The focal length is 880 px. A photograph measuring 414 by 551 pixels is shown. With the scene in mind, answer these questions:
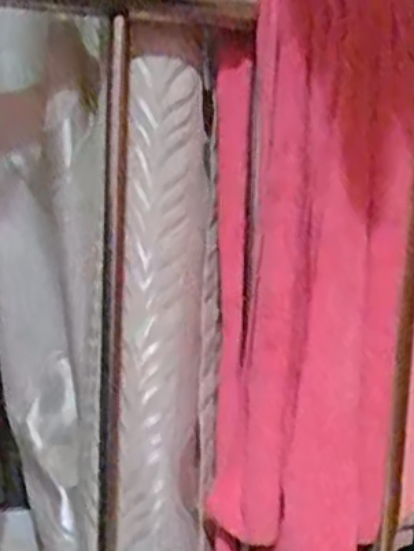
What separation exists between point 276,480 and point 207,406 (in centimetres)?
9.4

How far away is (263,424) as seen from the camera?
755 millimetres

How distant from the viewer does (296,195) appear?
0.756 m

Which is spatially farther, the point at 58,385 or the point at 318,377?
the point at 58,385

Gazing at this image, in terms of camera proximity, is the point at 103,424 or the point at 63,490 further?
the point at 63,490

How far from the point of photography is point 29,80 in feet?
2.783

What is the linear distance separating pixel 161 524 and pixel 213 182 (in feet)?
1.013

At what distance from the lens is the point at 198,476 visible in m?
0.792

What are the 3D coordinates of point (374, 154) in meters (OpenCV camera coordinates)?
(0.150, -0.108, 0.795)

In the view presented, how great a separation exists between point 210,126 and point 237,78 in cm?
4.8

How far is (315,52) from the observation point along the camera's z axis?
2.546ft

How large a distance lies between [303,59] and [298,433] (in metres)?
0.320

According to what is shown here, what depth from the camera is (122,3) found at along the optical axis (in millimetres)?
736

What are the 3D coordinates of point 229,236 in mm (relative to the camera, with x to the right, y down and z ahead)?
(20, -34, 789)

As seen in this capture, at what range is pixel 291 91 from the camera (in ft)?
2.492

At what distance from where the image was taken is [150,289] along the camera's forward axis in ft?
2.514

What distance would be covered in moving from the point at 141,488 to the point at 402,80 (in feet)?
1.435

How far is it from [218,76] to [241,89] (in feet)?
0.078

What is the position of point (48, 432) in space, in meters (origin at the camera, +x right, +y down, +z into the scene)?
(-0.154, 0.153, 0.858)

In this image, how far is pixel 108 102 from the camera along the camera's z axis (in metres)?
0.739
